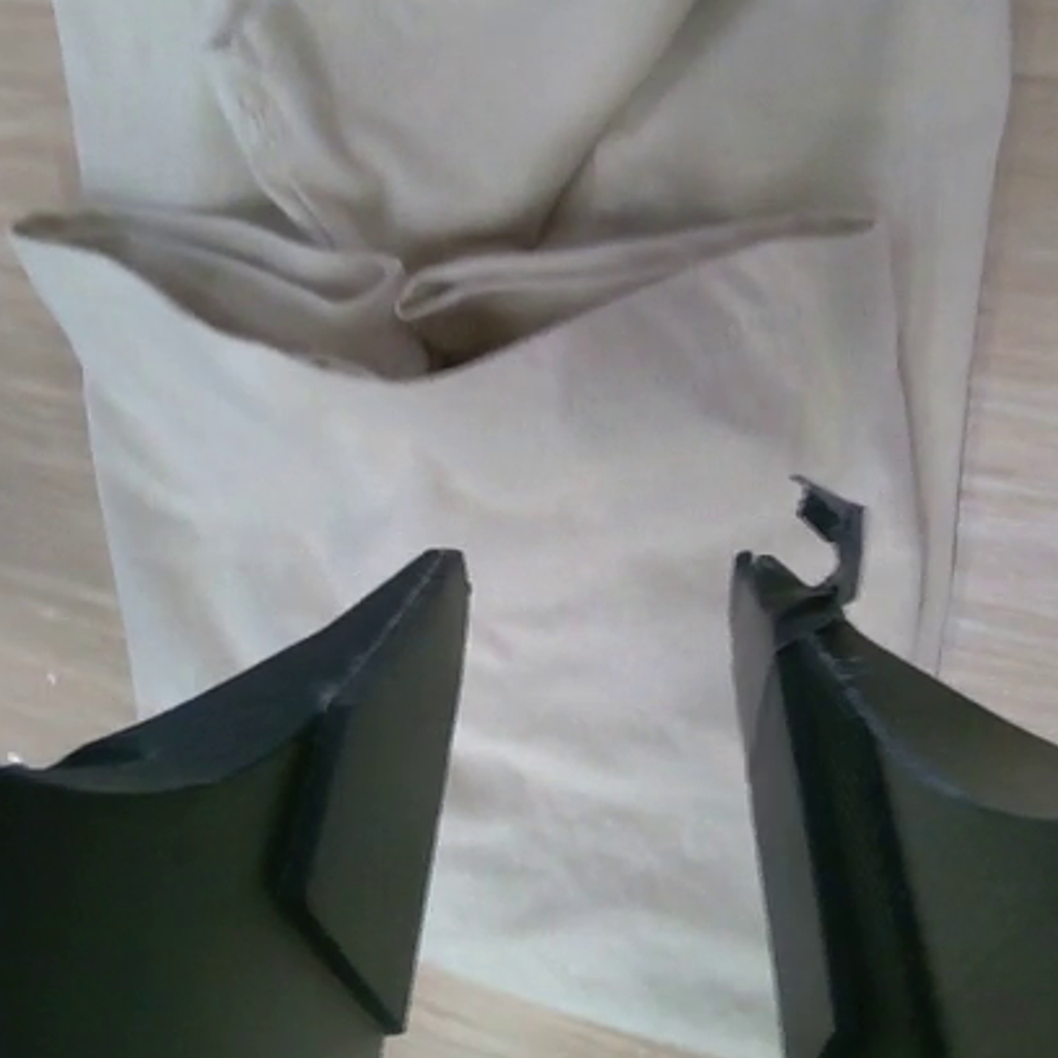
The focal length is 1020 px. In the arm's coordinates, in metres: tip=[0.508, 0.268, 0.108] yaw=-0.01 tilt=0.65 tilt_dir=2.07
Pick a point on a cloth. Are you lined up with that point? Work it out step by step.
Cloth: pixel (538, 172)
Where the gripper would land, going straight down: (726, 427)
Error right in the image ≈ -0.045 m
Error up in the image ≈ 0.053 m
Image right, in the arm's axes = (cos(yaw), sin(yaw)) = (cos(-0.01), sin(-0.01)) = (1.000, -0.010)
Image up, in the arm's axes = (-sin(yaw), cos(yaw)) = (0.010, 1.000)
Move = error right * image right + error up * image up = -0.045 * (1.000, -0.010) + 0.053 * (0.010, 1.000) = (-0.044, 0.053) m
Target = tip + move = (0.508, 0.268) + (-0.044, 0.053) = (0.464, 0.321) m
Distance to move = sqrt((-0.044)^2 + 0.053^2) = 0.069 m
Lined up (within 0.02 m)? 0.069 >= 0.02, so no
